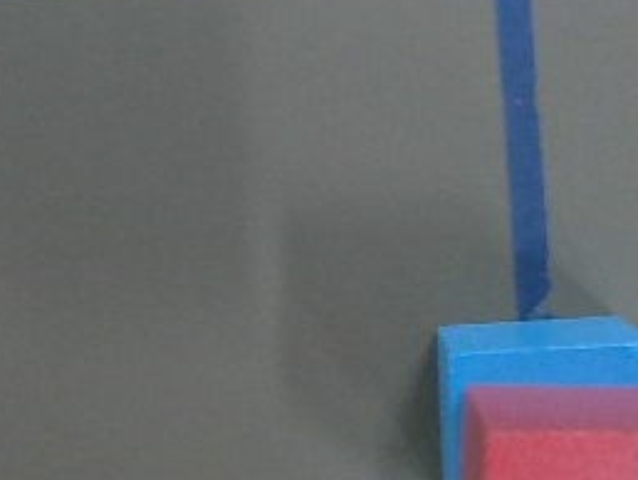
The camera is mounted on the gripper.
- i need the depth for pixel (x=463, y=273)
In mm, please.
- 316 mm
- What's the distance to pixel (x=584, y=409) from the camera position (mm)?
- 243 mm
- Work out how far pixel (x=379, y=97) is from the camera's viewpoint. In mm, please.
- 313 mm
